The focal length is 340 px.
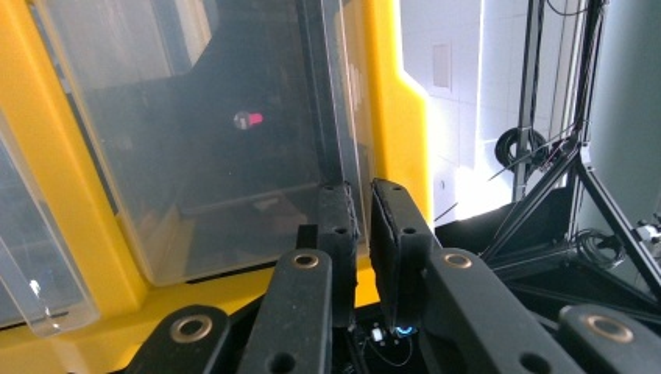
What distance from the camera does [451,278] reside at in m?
0.065

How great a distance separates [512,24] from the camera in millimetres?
1420

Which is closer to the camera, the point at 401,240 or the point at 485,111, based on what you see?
the point at 401,240

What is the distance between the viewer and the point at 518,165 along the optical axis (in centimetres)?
149.9

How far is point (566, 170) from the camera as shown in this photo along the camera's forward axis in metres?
1.237

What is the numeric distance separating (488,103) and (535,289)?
875mm

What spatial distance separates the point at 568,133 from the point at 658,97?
1.068 m

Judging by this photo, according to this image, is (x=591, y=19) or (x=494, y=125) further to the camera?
(x=494, y=125)

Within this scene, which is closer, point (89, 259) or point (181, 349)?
point (181, 349)

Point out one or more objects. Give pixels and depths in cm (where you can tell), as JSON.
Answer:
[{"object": "yellow-framed organizer", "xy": [390, 94], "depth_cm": 8.2}, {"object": "clear drawer", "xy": [236, 141]}]

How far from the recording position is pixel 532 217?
4.255 ft

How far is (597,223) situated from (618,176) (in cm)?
97.3

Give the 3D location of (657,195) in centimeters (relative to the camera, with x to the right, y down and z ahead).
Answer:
(191.2, 5.1, 196.8)

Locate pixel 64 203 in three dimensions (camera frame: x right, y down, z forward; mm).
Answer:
(-64, 4, 81)

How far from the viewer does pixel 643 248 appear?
108.9 cm

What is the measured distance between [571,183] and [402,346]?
0.869 meters

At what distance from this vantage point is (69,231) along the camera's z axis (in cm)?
8.3

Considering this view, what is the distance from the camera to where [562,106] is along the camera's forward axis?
130.8 cm
